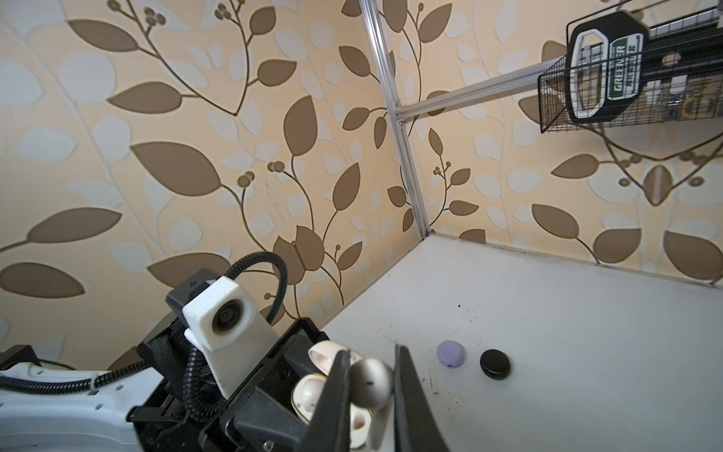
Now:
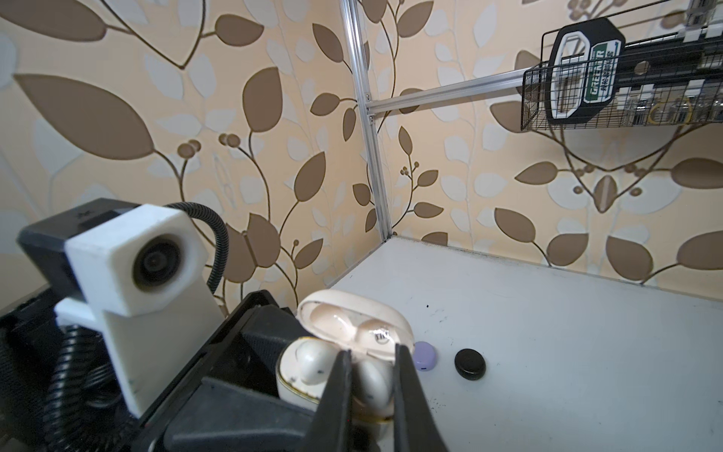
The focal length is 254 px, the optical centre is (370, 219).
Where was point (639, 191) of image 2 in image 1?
[701, 181]
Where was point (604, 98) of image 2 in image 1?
[630, 94]
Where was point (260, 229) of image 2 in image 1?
[306, 238]
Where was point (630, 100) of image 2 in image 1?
[660, 94]
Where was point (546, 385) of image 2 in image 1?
[573, 389]
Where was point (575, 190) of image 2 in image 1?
[621, 182]
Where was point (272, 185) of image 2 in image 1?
[313, 200]
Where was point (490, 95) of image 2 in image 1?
[517, 90]
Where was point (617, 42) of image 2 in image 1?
[638, 35]
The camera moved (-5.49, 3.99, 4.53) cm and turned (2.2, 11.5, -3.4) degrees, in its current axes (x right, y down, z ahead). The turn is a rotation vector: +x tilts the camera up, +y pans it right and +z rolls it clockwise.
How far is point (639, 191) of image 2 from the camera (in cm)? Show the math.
Match in image 1: (701, 181)
Lens distortion: small
Without the rotation = (701, 181) rotated by (-2.2, -11.5, 3.4) degrees = (591, 212)
Shift in x = 591 - 639 = -48 px
Pixels from centre = 591 - 370 = 221 px
Depth = (focal length × move right - pixels from centre × move ahead) / shift = (254 × (-5.49) - 221 × 4.53) / (-48) = (-1394.46 - 1001.13) / (-48) = -2395.59 / (-48) = 49.9 cm
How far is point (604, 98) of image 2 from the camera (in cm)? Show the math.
Match in image 1: (630, 94)
Lens distortion: small, but non-square pixels can throw off triangulation
Depth ≈ 36.8 cm
